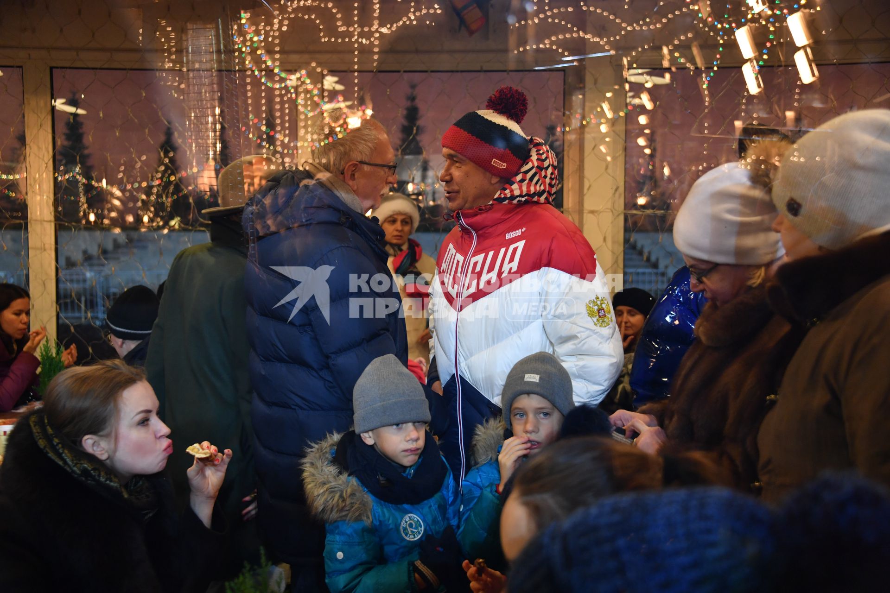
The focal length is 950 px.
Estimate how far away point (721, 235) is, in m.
2.082
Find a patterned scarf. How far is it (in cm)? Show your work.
Position in the image: (92, 469)
Edge pixels: (28, 420), (155, 511)
Size in pixels = sqrt((155 - 28)^2 + (511 - 420)^2) = 156 px
Actual size ≈ 32.3 cm
Depth = focal length * actual size / size in pixels = 950 * 32.3 / 156 = 196.7 cm
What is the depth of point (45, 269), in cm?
392.8
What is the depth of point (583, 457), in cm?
137.5
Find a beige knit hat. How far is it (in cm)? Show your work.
Position in the image: (728, 219)
Edge pixels: (689, 191), (780, 256)
Size in pixels = sqrt((780 - 689)^2 + (256 - 191)^2) = 112 px
Actual size ≈ 24.7 cm
Depth = focal length * actual size / size in pixels = 950 * 24.7 / 112 = 209.5 cm
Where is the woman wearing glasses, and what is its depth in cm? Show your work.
Position in the image: (725, 321)
Edge pixels: (707, 449), (755, 148)
Size in pixels = sqrt((755 - 707)^2 + (449 - 148)^2) = 305 px
Actual size ≈ 66.2 cm
Depth = focal length * actual size / size in pixels = 950 * 66.2 / 305 = 206.2 cm
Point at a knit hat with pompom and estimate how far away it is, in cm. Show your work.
Position in the image: (493, 133)
Edge pixels: (472, 161), (524, 93)
Size in pixels = sqrt((524 - 472)^2 + (161 - 93)^2) = 86 px
Actual size ≈ 22.5 cm
Depth = focal length * actual size / size in pixels = 950 * 22.5 / 86 = 248.5 cm
